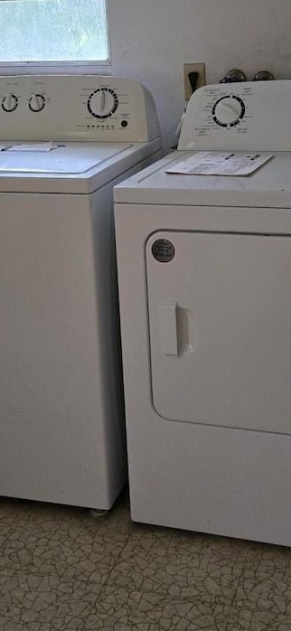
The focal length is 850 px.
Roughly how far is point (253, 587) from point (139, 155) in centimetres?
109

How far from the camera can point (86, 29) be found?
8.56ft

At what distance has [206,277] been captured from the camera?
6.05 feet

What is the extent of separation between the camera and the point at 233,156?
212cm

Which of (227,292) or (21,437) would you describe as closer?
(227,292)

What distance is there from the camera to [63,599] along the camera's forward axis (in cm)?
189

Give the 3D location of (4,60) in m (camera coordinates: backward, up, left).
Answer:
(-2.73, 0.83, 0.46)

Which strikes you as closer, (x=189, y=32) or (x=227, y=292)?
(x=227, y=292)

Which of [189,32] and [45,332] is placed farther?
[189,32]

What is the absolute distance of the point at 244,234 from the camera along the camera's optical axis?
1.78 m

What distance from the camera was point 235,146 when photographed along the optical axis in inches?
87.3

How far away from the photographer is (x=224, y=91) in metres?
2.25

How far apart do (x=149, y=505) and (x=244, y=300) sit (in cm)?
58

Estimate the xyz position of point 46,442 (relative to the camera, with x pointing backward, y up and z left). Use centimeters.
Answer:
(-215, -31, 24)

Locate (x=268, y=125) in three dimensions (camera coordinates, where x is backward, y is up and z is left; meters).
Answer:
(-2.19, 0.50, -0.32)

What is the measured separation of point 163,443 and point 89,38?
4.34ft

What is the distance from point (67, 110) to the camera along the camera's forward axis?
2.35 meters

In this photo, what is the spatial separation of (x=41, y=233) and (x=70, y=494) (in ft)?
2.20

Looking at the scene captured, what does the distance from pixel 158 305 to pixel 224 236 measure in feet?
0.75

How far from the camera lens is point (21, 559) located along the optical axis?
6.70 feet

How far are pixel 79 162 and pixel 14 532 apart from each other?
92 centimetres
